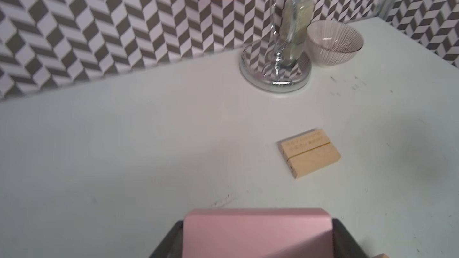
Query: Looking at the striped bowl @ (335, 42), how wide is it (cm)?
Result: Somewhere near 11.8 centimetres.
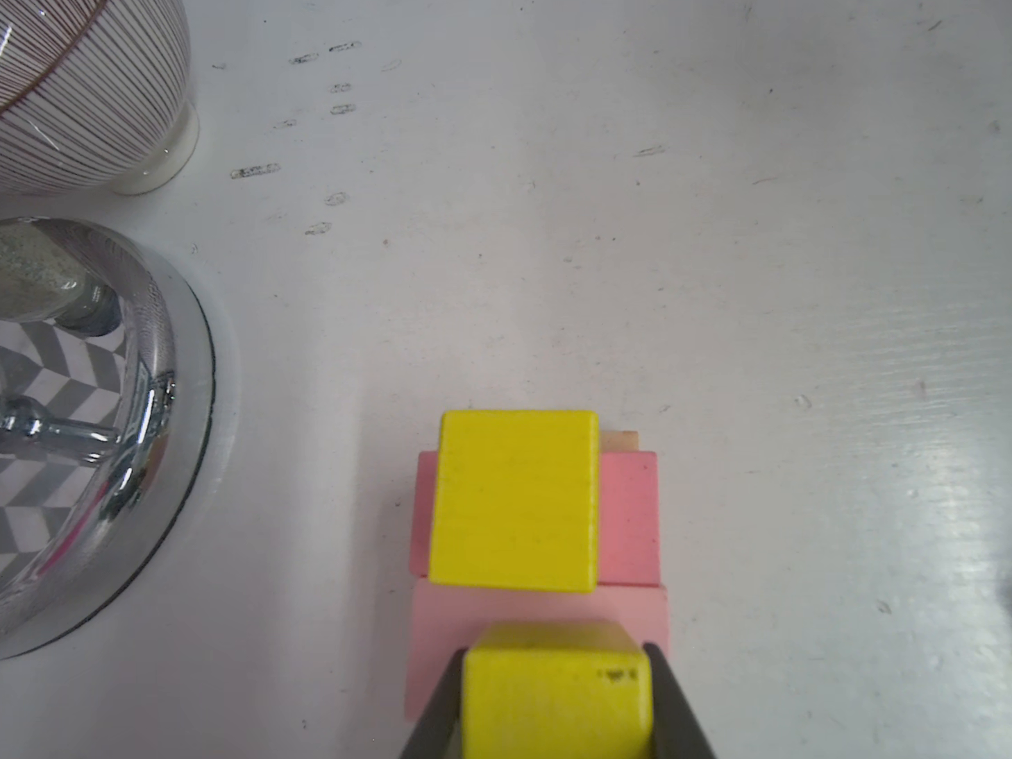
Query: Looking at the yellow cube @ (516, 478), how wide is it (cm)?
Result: Somewhere near 3.0 centimetres.
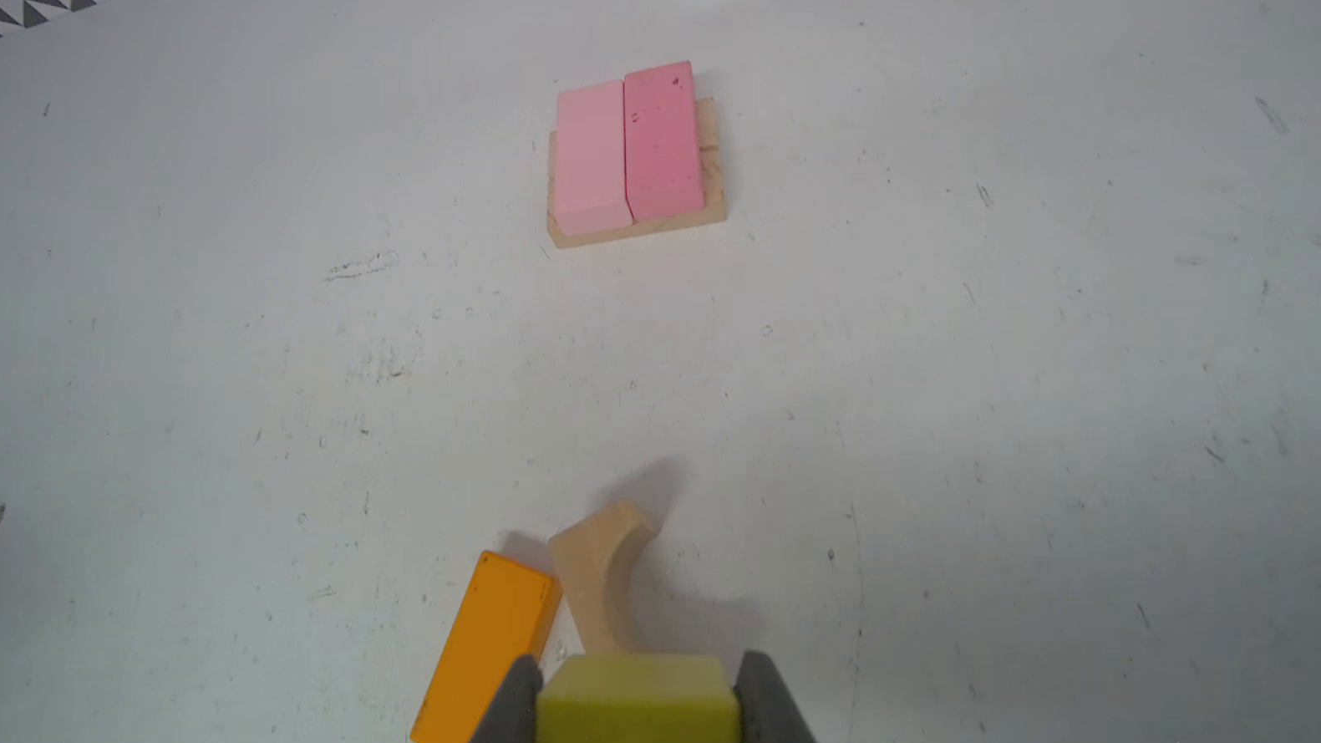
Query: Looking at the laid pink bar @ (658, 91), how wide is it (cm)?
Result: Somewhere near 2.8 centimetres.
